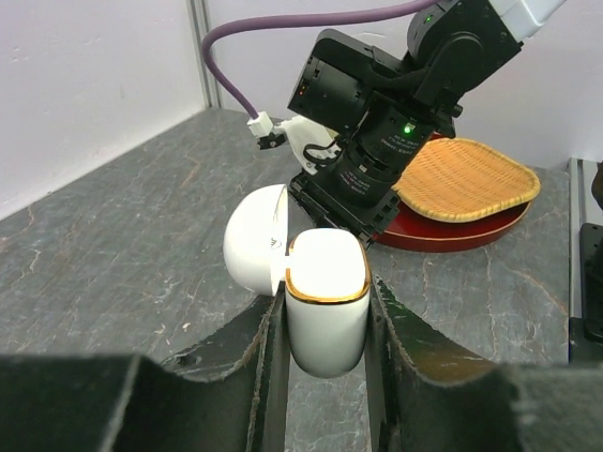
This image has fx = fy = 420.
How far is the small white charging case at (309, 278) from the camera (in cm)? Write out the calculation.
Real size ~ 5.5 cm
Opposite edges: (248, 196), (362, 349)
Size in the image = sqrt((362 - 248)**2 + (349 - 196)**2) = 191 px
Distance = focal length * real size / size in the image = 420 * 5.5 / 191 = 12.1 cm
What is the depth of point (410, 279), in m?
0.47
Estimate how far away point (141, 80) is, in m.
0.76
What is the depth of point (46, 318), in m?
0.42
